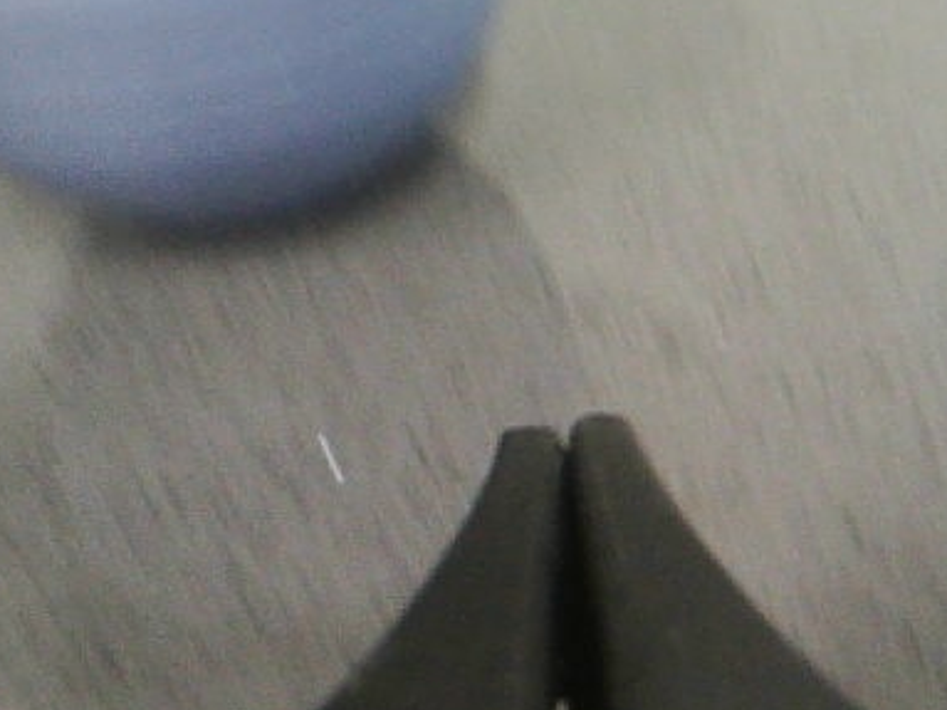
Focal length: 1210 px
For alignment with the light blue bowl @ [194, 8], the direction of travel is left.
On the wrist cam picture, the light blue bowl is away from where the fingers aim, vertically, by 2.4 cm up.
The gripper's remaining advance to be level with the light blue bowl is 11.4 cm.
